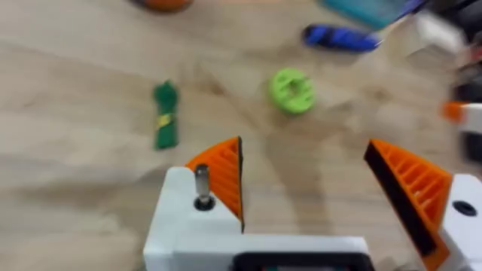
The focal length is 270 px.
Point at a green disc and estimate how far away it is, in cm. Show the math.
Location: (291, 89)
Edge pixels: (275, 74), (309, 108)
Size in pixels = sqrt((309 - 275)^2 + (108 - 74)^2) = 48 px
Real size ≈ 8.9 cm
Distance = focal length * real size / size in pixels = 270 * 8.9 / 48 = 50.1 cm
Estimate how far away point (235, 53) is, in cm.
49.0
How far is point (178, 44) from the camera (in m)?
0.44
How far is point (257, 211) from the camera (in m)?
0.45
